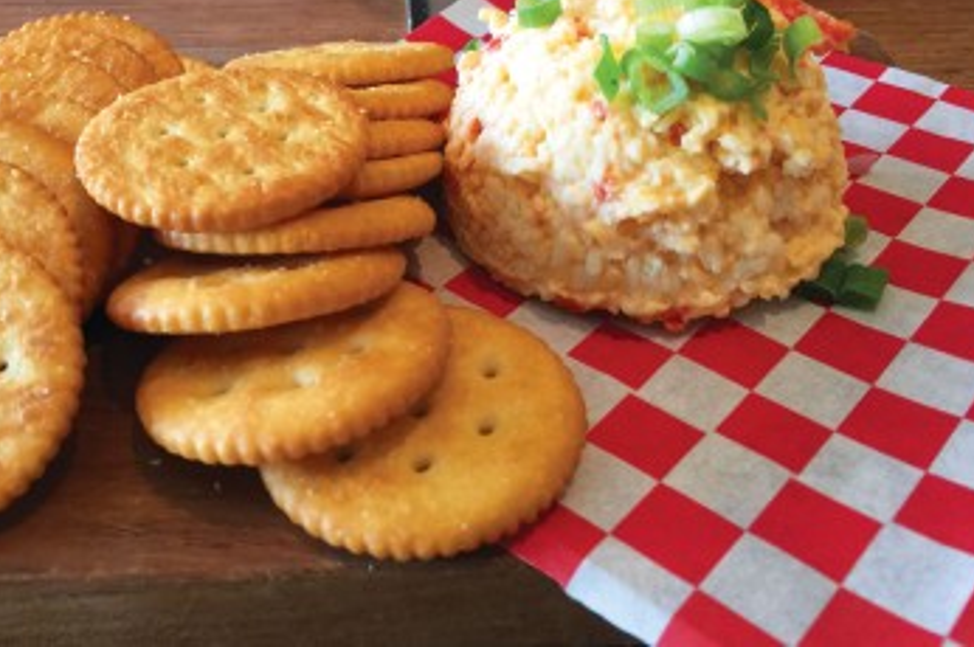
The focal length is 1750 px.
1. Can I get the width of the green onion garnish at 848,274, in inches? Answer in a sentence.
That'd be about 0.5 inches.
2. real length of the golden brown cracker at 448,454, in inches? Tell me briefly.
About 1.7 inches, I think.
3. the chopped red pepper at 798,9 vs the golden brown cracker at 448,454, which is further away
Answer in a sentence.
My answer is the chopped red pepper.
